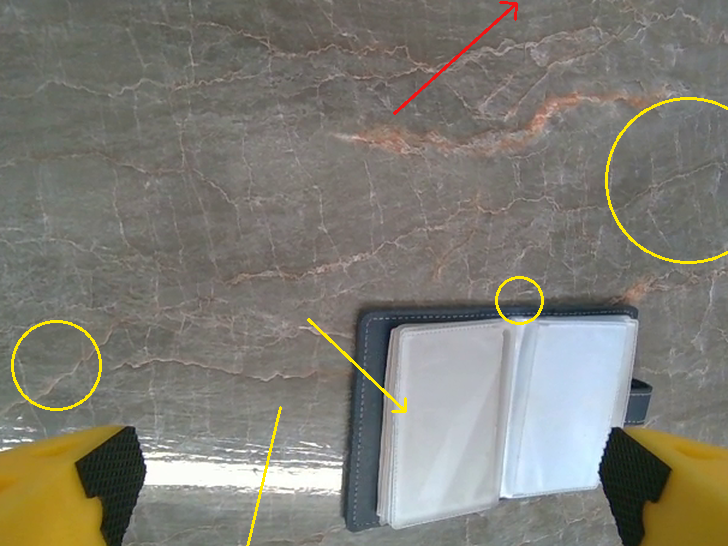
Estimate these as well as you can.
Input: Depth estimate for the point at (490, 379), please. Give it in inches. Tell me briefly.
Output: Somewhere near 8.7 inches.
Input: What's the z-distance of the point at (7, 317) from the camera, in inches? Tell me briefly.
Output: About 6.3 inches from the camera.
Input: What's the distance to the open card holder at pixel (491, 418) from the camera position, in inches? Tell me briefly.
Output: Estimated at 8.8 inches.
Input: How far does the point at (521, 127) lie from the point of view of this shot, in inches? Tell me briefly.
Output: 8.4 inches.
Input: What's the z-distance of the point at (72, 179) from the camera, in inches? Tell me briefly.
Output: Maybe 6.2 inches.
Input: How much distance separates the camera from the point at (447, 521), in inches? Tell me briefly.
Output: Its depth is about 9.5 inches.
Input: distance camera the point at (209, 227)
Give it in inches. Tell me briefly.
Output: It's about 6.9 inches away.
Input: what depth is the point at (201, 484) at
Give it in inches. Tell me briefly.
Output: 7.6 inches, roughly.
